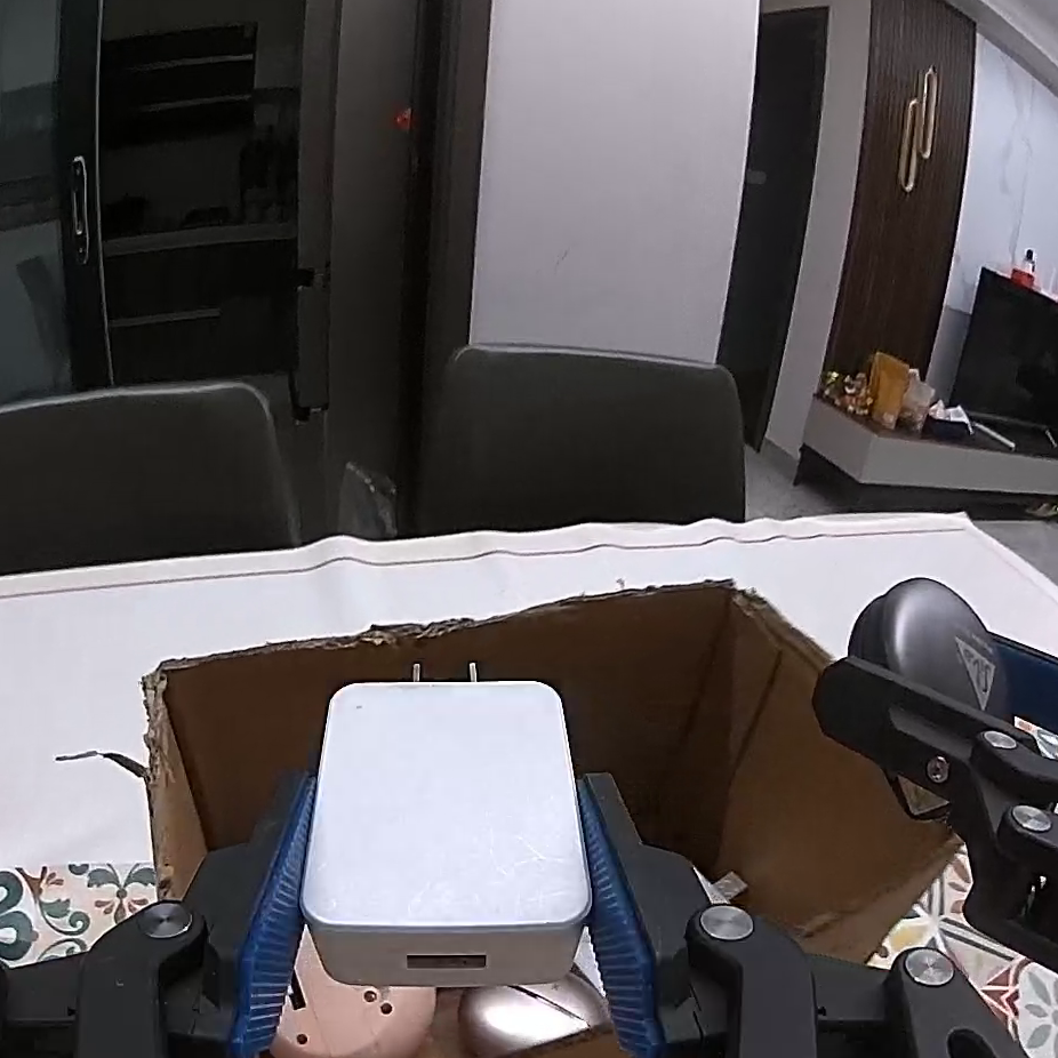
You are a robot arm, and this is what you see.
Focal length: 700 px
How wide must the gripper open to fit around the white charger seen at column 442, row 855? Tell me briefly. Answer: 42 millimetres or so.
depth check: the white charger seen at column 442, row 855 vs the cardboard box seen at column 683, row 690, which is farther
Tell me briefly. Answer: Probably the cardboard box.
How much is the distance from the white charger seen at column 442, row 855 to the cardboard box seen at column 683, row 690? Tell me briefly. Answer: approx 221 millimetres
